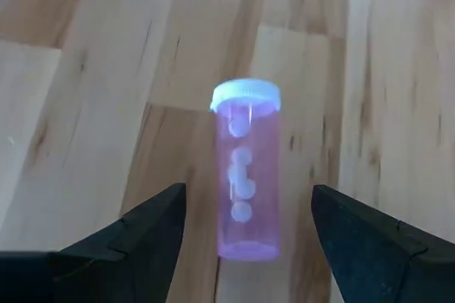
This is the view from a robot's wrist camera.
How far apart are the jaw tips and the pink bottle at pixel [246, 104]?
37 millimeters.
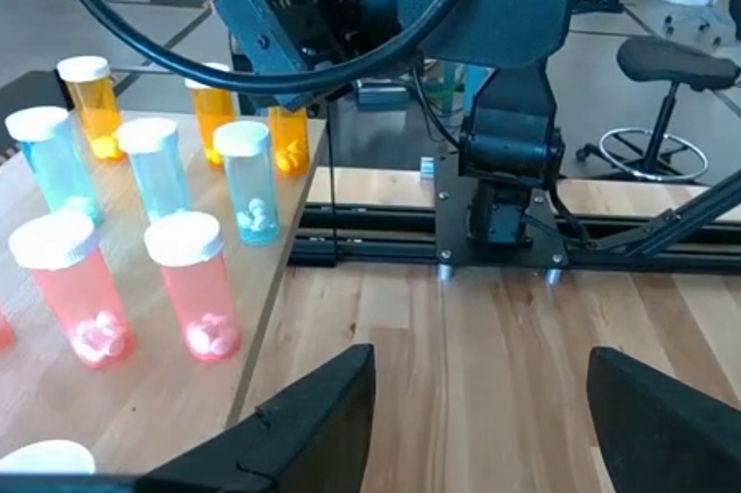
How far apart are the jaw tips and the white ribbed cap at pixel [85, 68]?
358 millimeters.
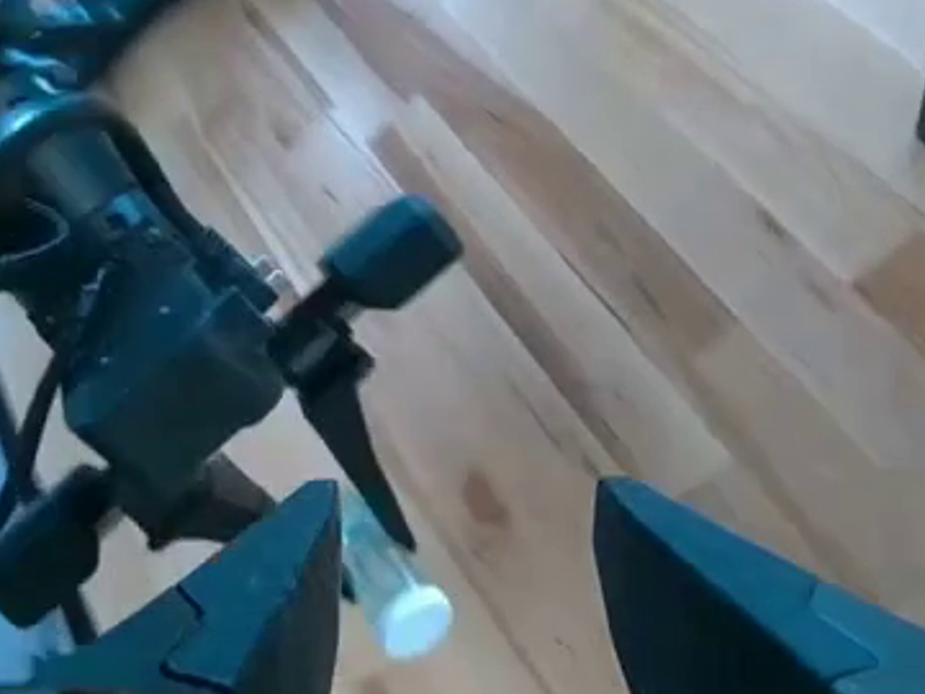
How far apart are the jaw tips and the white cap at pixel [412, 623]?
199 millimeters.
